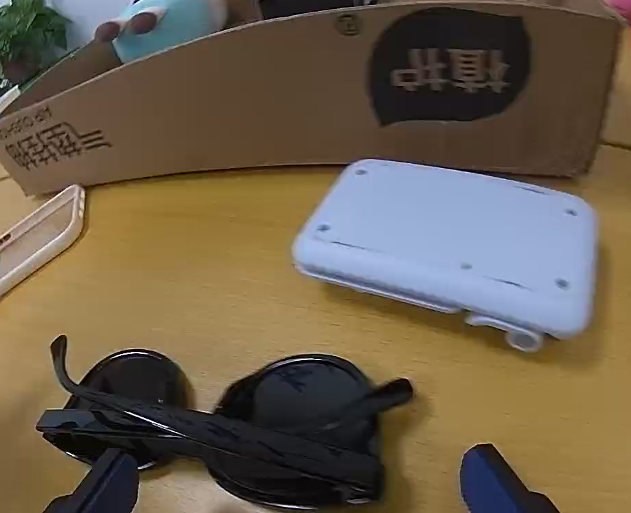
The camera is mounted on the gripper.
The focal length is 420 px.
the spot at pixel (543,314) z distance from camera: 11 centimeters
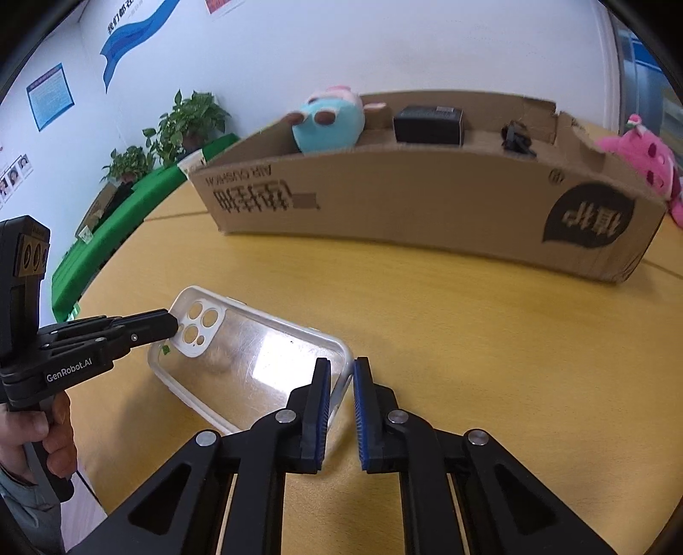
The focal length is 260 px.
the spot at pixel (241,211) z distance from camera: 25 centimeters
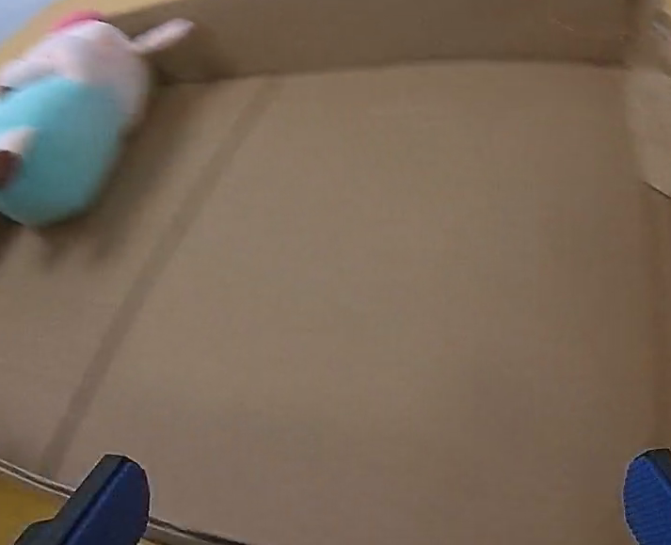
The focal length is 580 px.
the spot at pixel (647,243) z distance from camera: 24 centimeters
